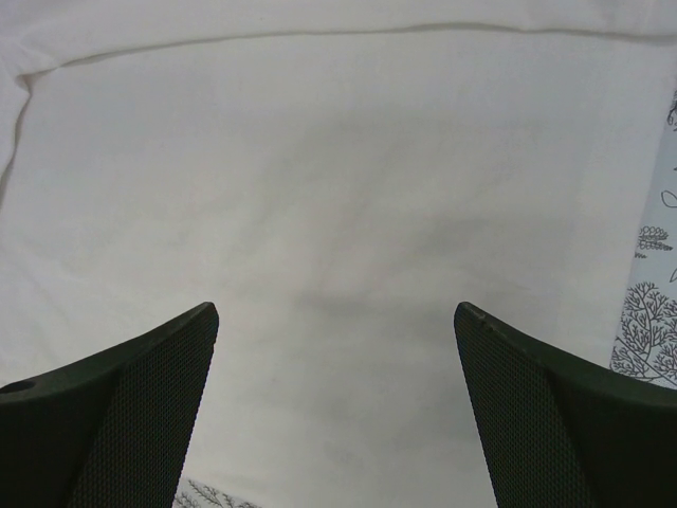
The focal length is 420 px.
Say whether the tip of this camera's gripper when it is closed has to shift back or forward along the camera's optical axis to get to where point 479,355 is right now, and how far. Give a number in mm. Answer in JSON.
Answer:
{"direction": "back", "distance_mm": 27}

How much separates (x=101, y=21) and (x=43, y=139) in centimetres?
8.8

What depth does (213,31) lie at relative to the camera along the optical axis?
0.762 ft

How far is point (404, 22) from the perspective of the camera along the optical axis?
0.657 feet

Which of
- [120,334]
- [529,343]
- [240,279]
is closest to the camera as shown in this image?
[529,343]

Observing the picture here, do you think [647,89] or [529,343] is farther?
[647,89]

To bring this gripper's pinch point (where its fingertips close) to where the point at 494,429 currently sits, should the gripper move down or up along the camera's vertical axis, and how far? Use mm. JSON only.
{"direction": "down", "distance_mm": 27}

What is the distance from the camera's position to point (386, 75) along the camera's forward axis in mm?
205

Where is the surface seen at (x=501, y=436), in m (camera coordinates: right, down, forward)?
(0.042, 0.046, 0.106)

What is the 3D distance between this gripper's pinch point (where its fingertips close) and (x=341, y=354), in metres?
0.09

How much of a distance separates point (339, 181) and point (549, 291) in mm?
115

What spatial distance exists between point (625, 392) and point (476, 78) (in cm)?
16.3

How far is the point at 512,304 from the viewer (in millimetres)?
197

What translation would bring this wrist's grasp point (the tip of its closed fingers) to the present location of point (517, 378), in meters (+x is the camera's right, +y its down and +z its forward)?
(0.043, 0.009, -0.053)

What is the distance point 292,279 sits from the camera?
232 millimetres

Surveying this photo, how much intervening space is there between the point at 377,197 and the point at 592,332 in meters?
0.12

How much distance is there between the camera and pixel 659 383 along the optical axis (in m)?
0.18

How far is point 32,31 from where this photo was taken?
0.27 m

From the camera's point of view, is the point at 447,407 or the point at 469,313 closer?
the point at 469,313

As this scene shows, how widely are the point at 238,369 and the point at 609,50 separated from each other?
0.25 metres

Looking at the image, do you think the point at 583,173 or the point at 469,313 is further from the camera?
the point at 583,173

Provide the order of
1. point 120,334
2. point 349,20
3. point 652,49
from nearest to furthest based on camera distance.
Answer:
point 652,49, point 349,20, point 120,334

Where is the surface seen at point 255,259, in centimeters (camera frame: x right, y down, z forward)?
(-4.8, 0.1, 23.8)

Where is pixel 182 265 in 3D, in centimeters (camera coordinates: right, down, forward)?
(-9.6, 0.4, 25.4)

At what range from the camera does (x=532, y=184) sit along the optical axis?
0.19 metres

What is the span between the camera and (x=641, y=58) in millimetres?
172
